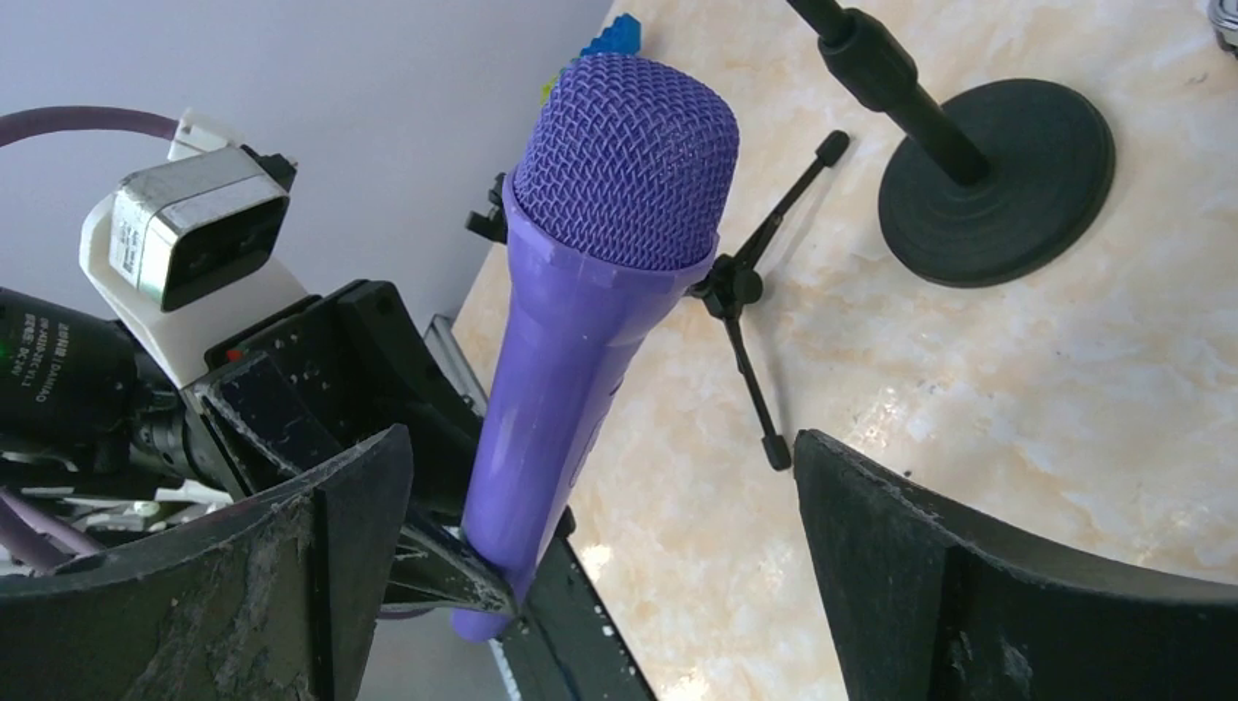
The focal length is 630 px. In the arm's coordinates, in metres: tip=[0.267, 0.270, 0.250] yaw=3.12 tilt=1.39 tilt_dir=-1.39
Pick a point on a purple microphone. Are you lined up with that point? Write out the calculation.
Purple microphone: at (616, 186)
Going straight down, the gripper lands at: (978, 541)
Error right in the image ≈ 0.037 m (as if seen from straight overhead; perspective puts the point's pixel left of the landing spot)
Error up in the image ≈ 0.035 m
Image right, in the arm's axes = (cos(yaw), sin(yaw)) = (cos(3.12), sin(3.12)) = (-1.000, 0.022)
Image up, in the arm's axes = (-sin(yaw), cos(yaw)) = (-0.022, -1.000)
Move = error right · image right + error up · image up = 0.037 · (-1.000, 0.022) + 0.035 · (-0.022, -1.000) = (-0.038, -0.034) m
New position = tip + move = (0.267, 0.270) + (-0.038, -0.034) = (0.229, 0.236) m
Length of the move = √((-0.038)² + (-0.034)²) = 0.051 m
Lined up (within 0.02 m)? 0.051 ≥ 0.02, so no
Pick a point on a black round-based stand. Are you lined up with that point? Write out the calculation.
Black round-based stand: at (973, 234)
Going straight down, the gripper lands at: (978, 541)
Error right in the image ≈ 0.037 m
Error up in the image ≈ 0.144 m
Image right, in the arm's axes = (cos(yaw), sin(yaw)) = (cos(3.12), sin(3.12)) = (-1.000, 0.022)
Image up, in the arm's axes = (-sin(yaw), cos(yaw)) = (-0.022, -1.000)
Move = error right · image right + error up · image up = 0.037 · (-1.000, 0.022) + 0.144 · (-0.022, -1.000) = (-0.040, -0.143) m
New position = tip + move = (0.267, 0.270) + (-0.040, -0.143) = (0.227, 0.127) m
Length of the move = √((-0.040)² + (-0.143)²) = 0.148 m
Lined up (within 0.02 m)? 0.148 ≥ 0.02, so no
